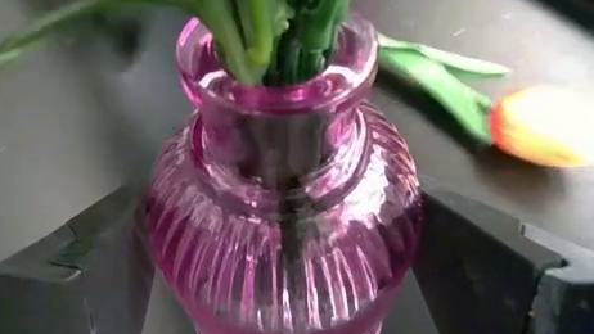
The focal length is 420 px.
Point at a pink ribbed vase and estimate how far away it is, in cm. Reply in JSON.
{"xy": [283, 260], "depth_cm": 7.9}
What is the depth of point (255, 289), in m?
0.079
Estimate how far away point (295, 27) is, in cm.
6.6
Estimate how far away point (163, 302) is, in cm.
18.0
